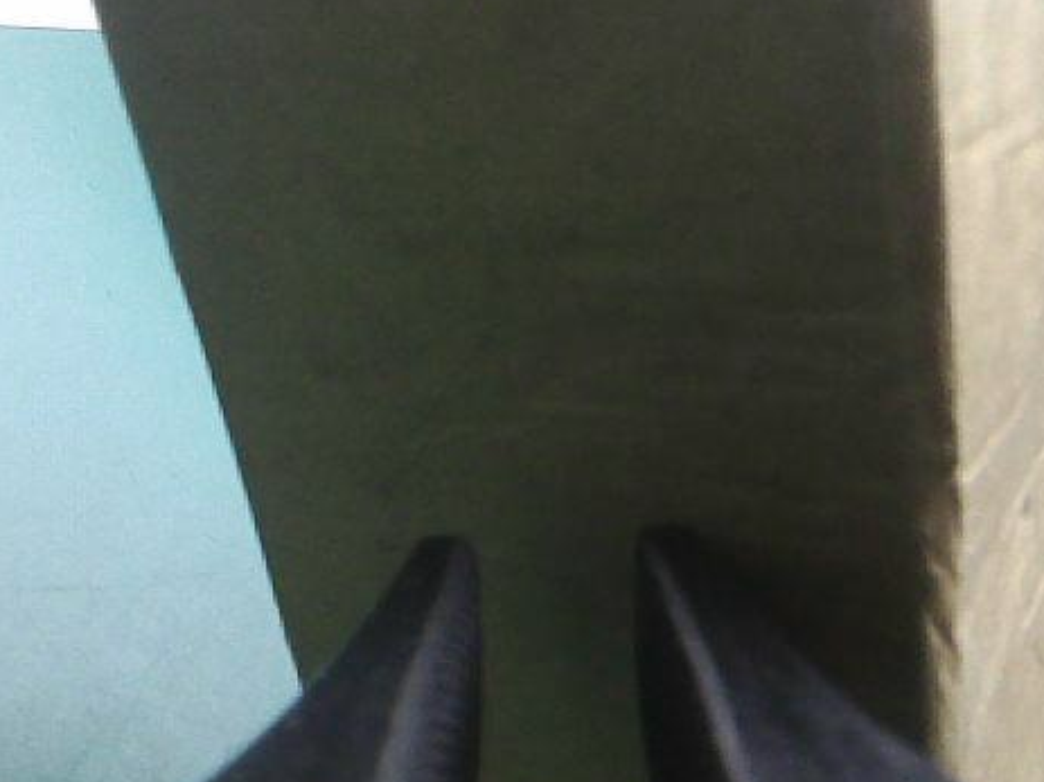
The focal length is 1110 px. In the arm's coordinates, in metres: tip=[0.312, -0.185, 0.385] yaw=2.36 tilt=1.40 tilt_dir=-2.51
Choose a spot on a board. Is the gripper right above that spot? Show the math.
Board: at (578, 172)
Where the gripper would land: (560, 611)
Offset right in the picture: about -0.029 m
Offset up in the picture: about 0.012 m
Picture right, in the arm's axes = (cos(yaw), sin(yaw)) = (cos(2.36), sin(2.36)) = (-0.710, 0.704)
Picture up, in the arm's axes = (-sin(yaw), cos(yaw)) = (-0.704, -0.710)
Move = offset right * picture right + offset up * picture up = -0.029 * (-0.710, 0.704) + 0.012 * (-0.704, -0.710) = (0.012, -0.029) m
New position = tip + move = (0.312, -0.185) + (0.012, -0.029) = (0.324, -0.214) m
Distance to move = sqrt(0.012^2 + (-0.029)^2) = 0.031 m
Lined up (within 0.02 m)? 0.031 >= 0.02, so no
